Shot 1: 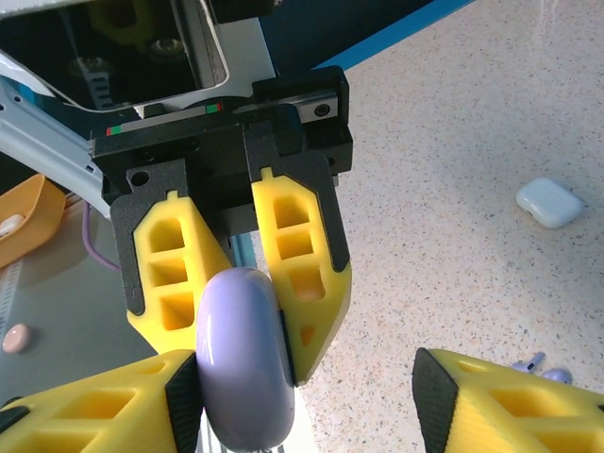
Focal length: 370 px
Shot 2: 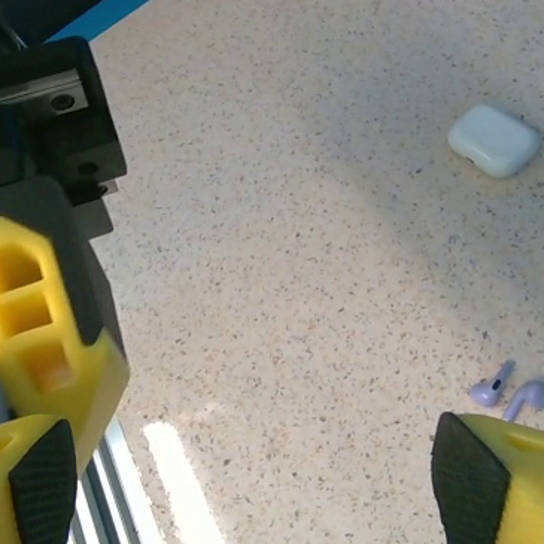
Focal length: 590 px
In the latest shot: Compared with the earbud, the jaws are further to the left in the image.
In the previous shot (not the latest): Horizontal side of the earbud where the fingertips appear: left
